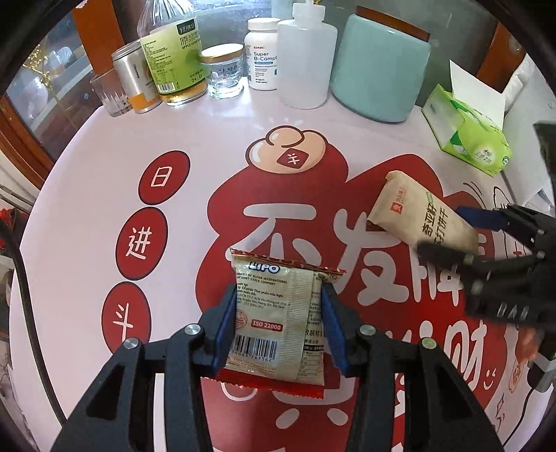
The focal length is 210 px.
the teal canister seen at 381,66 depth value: 14.7 centimetres
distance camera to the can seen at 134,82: 18.1 centimetres
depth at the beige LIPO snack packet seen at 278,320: 10.3 centimetres
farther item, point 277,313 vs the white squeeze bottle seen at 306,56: the white squeeze bottle seen at 306,56
